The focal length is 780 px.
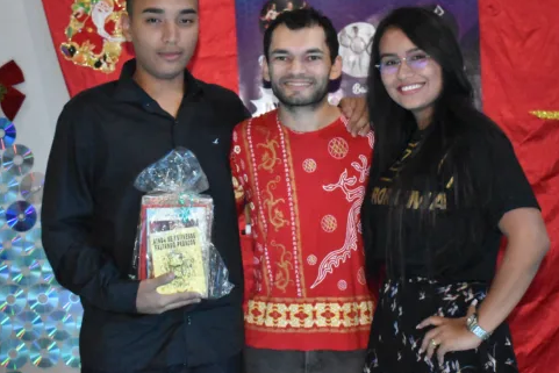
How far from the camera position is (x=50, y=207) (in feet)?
6.44

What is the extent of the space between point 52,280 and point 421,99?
6.17 ft

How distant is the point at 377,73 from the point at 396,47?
0.16 m

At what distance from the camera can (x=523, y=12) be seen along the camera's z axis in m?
3.00

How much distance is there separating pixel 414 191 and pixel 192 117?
0.62 meters

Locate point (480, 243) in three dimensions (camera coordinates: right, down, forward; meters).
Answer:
(0.46, 0.13, 1.77)

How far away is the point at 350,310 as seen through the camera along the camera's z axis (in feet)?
6.46

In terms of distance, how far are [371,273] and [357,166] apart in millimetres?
273

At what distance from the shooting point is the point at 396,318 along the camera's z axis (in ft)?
6.01

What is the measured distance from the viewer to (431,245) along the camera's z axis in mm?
1778

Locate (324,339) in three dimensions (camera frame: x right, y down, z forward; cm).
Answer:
(11, 38, 195)

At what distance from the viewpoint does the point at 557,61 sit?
9.87ft

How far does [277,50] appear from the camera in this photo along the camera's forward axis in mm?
1956

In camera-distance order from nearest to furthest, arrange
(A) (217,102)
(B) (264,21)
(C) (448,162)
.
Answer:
(C) (448,162), (A) (217,102), (B) (264,21)

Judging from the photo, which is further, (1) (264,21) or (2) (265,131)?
(1) (264,21)

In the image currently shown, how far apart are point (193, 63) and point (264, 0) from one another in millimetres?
366

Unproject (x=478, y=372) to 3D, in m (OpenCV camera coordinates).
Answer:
(0.44, 0.41, 1.76)

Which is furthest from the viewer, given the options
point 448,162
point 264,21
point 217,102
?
point 264,21

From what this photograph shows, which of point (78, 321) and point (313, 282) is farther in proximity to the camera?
point (78, 321)

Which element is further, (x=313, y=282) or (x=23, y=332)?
(x=23, y=332)

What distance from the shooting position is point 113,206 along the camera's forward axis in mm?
1974

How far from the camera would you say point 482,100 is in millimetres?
3025

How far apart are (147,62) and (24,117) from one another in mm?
1320
